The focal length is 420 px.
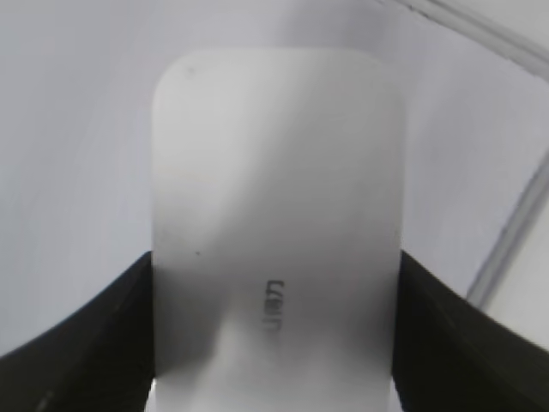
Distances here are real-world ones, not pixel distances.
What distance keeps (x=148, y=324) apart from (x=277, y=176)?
4.7cm

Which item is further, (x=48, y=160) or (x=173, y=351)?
(x=48, y=160)

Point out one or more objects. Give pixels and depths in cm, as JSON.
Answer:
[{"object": "eraser", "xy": [275, 231], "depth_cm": 10.0}]

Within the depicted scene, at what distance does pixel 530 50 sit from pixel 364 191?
287 mm

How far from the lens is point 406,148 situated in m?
0.312

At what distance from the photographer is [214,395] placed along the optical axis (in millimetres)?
106

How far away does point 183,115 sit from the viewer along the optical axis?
9.7 centimetres

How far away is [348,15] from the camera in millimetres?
307

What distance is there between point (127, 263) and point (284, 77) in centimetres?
25.6

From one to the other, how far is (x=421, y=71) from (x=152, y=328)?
0.275 metres

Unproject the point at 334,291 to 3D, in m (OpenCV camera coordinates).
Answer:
(0.014, 0.025, 0.103)

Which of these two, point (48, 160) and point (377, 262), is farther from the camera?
point (48, 160)

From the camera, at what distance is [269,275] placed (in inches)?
4.00

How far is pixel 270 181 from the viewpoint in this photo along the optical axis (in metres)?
0.099

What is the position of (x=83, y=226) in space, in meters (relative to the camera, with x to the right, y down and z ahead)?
(-0.142, 0.026, 0.312)

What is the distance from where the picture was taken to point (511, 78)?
0.312 metres

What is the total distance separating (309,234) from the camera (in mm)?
101
